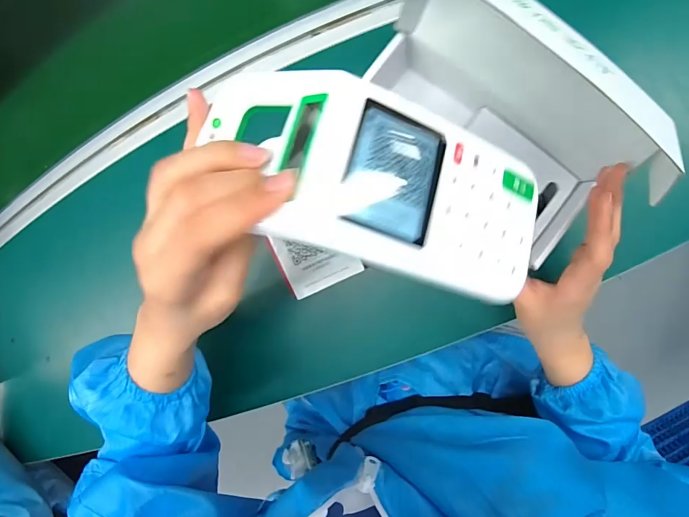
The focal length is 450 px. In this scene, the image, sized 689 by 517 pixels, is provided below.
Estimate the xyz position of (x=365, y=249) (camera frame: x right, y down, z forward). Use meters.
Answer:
(0.009, -0.004, 0.181)

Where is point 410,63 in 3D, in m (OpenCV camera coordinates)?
(0.056, -0.171, 0.363)

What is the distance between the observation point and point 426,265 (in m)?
0.19

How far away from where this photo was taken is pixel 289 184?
173 millimetres

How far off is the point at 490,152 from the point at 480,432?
19.0 cm

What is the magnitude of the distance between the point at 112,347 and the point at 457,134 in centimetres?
28.4

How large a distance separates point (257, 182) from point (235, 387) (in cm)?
30.4

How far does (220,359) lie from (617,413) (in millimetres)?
366

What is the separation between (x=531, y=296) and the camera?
1.024 ft

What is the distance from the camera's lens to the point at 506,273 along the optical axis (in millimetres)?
204

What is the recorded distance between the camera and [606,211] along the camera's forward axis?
0.763ft

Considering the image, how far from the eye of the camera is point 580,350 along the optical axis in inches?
13.07

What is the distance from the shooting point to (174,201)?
0.18 m

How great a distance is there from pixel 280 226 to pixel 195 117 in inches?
3.01

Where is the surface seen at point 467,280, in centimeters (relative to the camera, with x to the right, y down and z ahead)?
(5.6, 1.0, 19.8)

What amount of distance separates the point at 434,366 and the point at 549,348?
0.14 m

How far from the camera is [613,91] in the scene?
180 millimetres

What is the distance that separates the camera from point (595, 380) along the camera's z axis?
12.86 inches
